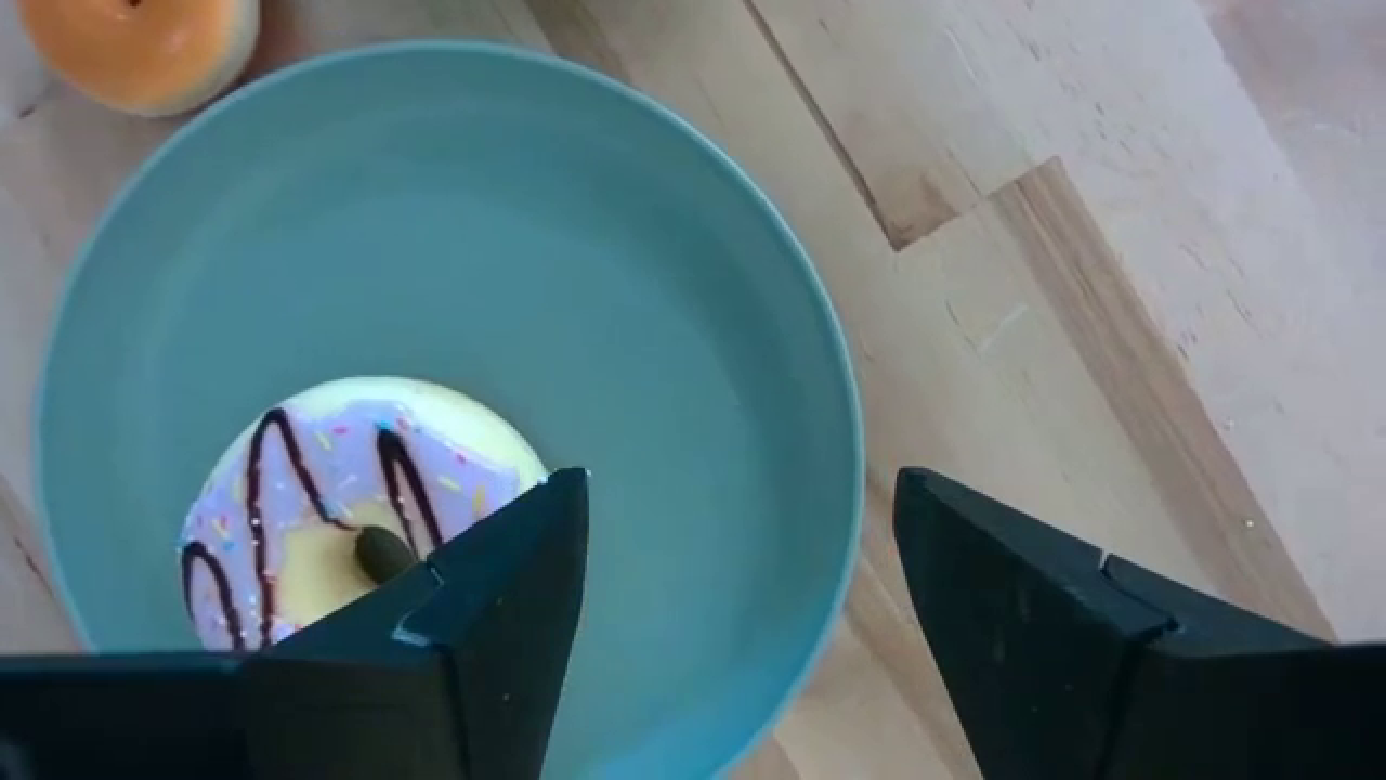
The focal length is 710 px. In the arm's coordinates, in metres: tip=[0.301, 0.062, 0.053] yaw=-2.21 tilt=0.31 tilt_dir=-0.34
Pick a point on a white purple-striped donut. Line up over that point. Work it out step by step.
White purple-striped donut: at (356, 521)
Going straight down, the gripper lands at: (758, 453)
Gap right in the image ≈ -0.083 m
Gap up in the image ≈ -0.012 m
Image right, in the arm's axes = (cos(yaw), sin(yaw)) = (cos(-2.21), sin(-2.21)) = (-0.597, -0.803)
Image up, in the arm's axes = (-sin(yaw), cos(yaw)) = (0.803, -0.597)
Move = gap right * image right + gap up * image up = -0.083 * (-0.597, -0.803) + (-0.012) * (0.803, -0.597) = (0.040, 0.074) m
Target = tip + move = (0.301, 0.062) + (0.040, 0.074) = (0.341, 0.136) m
Length of the move = sqrt(0.040^2 + 0.074^2) = 0.084 m
Lined up already (within 0.02 m)? 0.084 >= 0.02, so no
